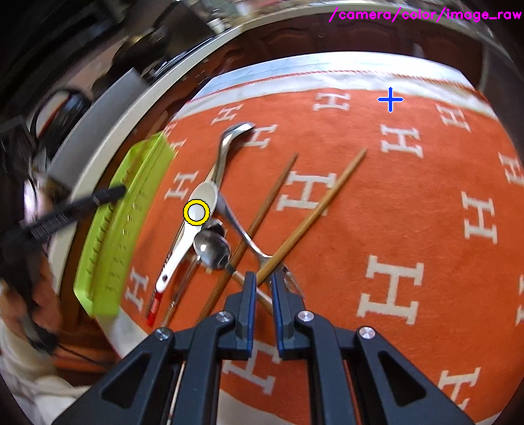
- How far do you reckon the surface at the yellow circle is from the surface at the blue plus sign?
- 28 cm
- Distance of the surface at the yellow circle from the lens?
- 20 cm
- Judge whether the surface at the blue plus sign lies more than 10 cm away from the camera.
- Yes
